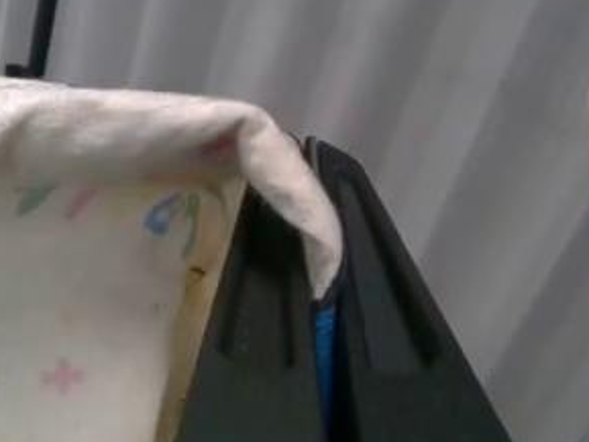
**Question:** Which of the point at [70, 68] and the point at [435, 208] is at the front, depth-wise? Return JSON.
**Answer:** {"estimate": "point at [435, 208]"}

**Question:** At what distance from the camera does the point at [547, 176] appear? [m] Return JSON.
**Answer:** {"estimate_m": 1.134}

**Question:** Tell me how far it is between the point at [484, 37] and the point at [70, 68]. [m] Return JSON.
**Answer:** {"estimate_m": 0.898}

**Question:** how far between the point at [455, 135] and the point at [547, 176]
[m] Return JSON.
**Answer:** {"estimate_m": 0.164}

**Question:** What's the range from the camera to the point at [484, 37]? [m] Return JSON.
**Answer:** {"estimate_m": 1.100}

